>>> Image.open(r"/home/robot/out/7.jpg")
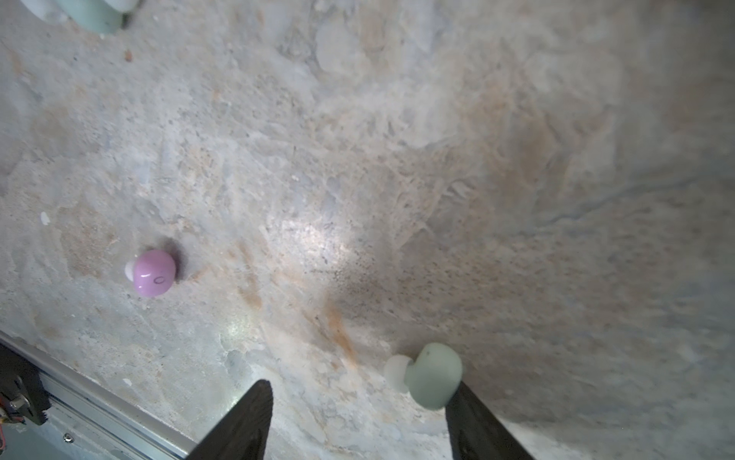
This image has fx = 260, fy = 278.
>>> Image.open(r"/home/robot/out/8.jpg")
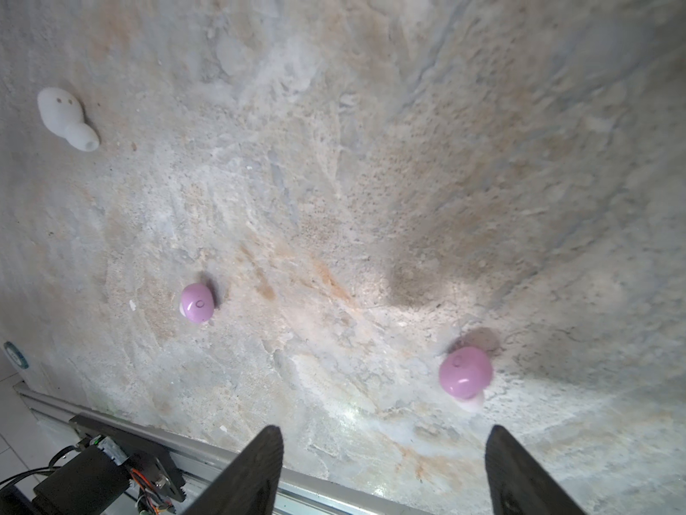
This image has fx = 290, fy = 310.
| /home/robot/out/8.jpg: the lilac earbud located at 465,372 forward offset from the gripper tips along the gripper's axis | 18mm |
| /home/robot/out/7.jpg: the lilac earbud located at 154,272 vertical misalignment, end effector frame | 27mm up |
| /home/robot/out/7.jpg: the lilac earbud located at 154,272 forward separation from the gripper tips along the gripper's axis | 32mm |
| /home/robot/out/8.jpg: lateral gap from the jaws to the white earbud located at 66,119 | 157mm left |
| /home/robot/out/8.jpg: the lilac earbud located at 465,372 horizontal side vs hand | right |
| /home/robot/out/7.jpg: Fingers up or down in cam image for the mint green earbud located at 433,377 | up |
